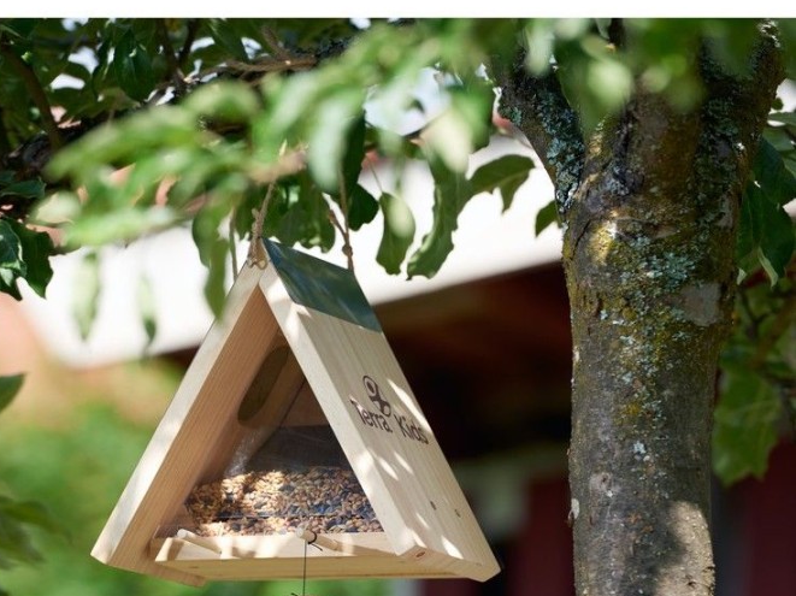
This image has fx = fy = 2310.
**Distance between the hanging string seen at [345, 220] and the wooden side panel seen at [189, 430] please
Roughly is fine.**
0.2 m

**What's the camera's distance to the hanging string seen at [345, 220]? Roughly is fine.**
1.6 m

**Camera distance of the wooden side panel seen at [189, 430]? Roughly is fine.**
1.6 m

